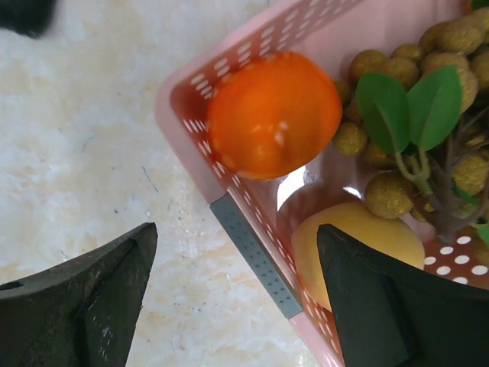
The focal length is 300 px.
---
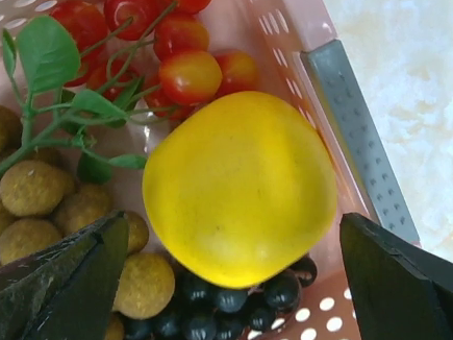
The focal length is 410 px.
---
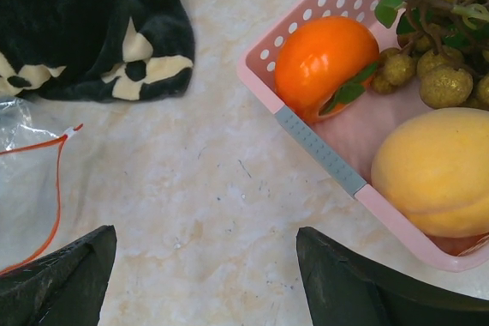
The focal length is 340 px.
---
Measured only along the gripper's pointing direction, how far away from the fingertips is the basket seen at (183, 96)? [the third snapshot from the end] Approximately 0.058 m.
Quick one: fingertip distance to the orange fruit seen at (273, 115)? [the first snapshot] Approximately 0.058 m.
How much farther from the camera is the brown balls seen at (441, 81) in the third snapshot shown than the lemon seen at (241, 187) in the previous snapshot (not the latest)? 0.056 m.
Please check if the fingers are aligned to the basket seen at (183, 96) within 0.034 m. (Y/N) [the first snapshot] N.
